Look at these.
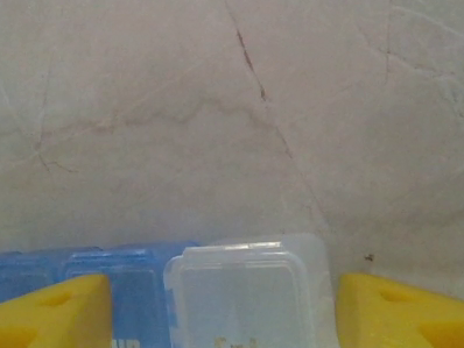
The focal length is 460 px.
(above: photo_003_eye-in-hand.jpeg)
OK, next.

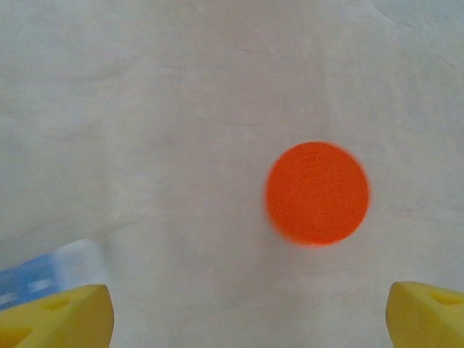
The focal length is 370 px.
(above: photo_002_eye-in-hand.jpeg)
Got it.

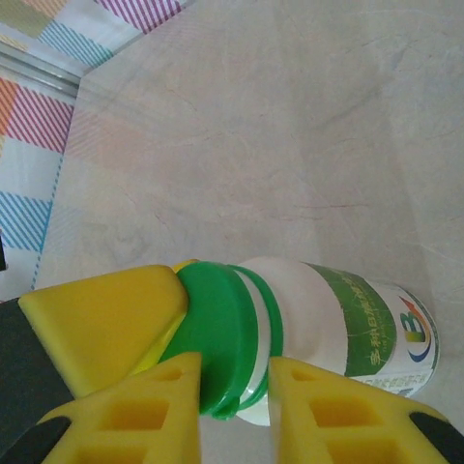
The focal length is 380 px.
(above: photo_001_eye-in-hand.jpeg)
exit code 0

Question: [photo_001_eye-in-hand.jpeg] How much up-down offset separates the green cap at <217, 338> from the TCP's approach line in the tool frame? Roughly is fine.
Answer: up: 9 mm

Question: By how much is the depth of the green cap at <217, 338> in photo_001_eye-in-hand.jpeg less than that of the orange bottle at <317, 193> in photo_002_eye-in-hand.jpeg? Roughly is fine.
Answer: 87 mm

